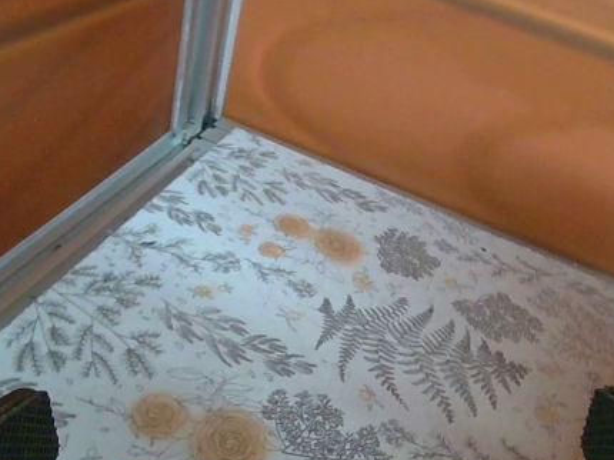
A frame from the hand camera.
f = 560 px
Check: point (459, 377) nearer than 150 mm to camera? no
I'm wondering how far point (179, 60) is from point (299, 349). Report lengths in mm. roughly 335 mm
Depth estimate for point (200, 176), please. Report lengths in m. roughly 0.483 m
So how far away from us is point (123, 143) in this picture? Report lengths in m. roughly 0.515 m
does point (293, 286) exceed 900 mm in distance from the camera no
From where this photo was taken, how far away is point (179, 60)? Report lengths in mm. roughly 554 mm
